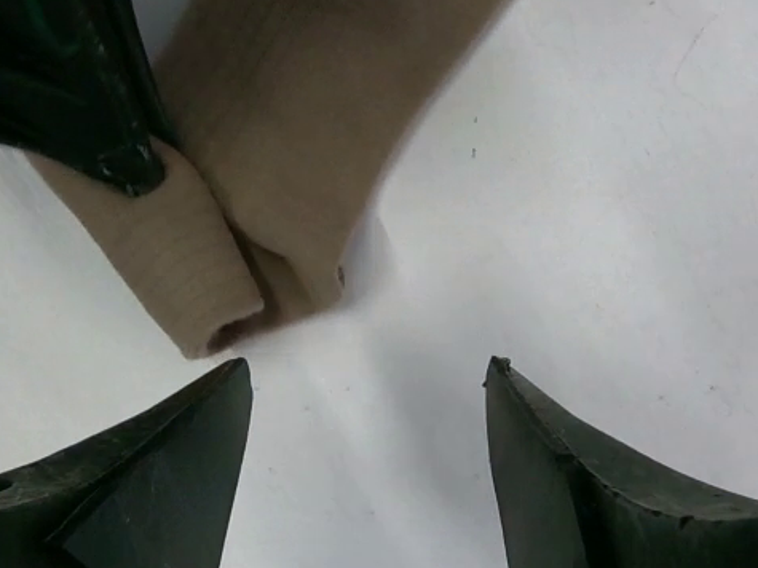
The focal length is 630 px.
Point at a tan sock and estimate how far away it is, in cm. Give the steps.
Position in the image: (323, 29)
Edge pixels: (187, 8), (392, 153)
Size in pixels = sqrt((392 - 187)^2 + (153 - 8)^2) = 251 px
Actual size ≈ 7.7 cm
Depth = focal length * actual size / size in pixels = 630 * 7.7 / 251 = 19.3 cm
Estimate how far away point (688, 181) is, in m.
0.201
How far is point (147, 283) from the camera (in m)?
0.181
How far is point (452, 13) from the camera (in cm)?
19.1
